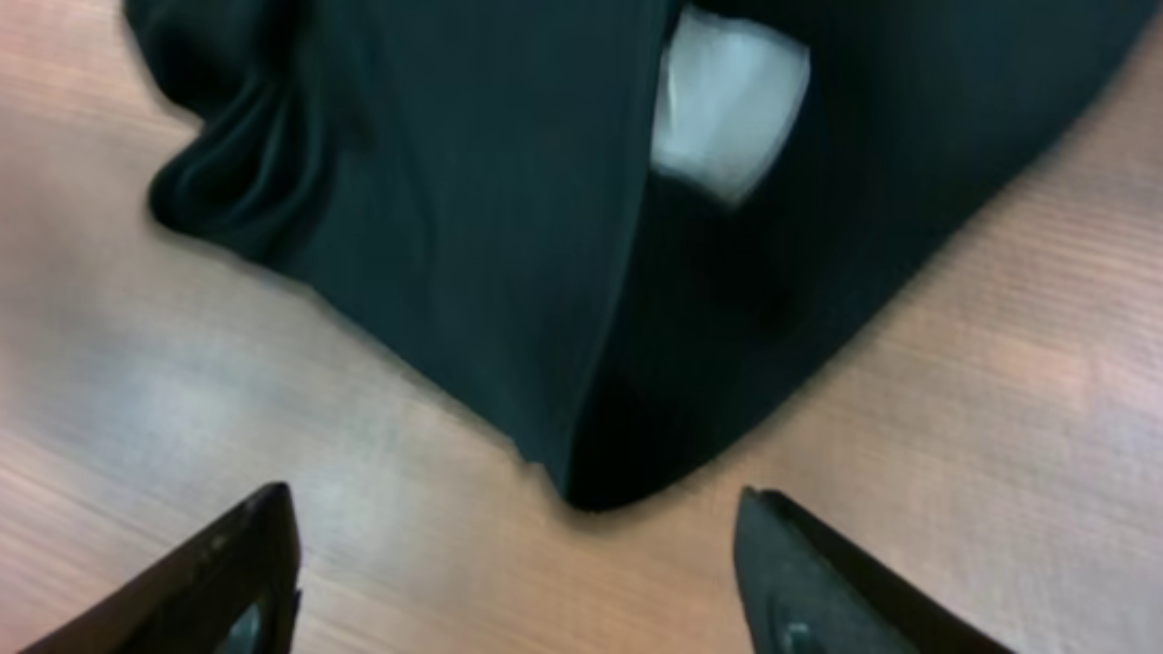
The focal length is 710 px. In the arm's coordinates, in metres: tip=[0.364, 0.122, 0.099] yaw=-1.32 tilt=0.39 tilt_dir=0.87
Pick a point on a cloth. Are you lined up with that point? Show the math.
Cloth: pixel (401, 29)
Going straight down, the gripper lands at: (620, 351)
Offset right in the picture ≈ -0.064 m
Offset up in the picture ≈ 0.089 m
Picture right, in the arm's axes = (cos(yaw), sin(yaw)) = (cos(-1.32), sin(-1.32)) = (0.248, -0.969)
Picture up, in the arm's axes = (-sin(yaw), cos(yaw)) = (0.969, 0.248)
Move = offset right × picture right + offset up × picture up = -0.064 × (0.248, -0.969) + 0.089 × (0.969, 0.248) = (0.070, 0.084) m
Target = tip + move = (0.364, 0.122) + (0.070, 0.084) = (0.434, 0.206) m
Length of the move = √(0.070² + 0.084²) = 0.109 m
Lined up (within 0.02 m)? 0.109 ≥ 0.02, so no
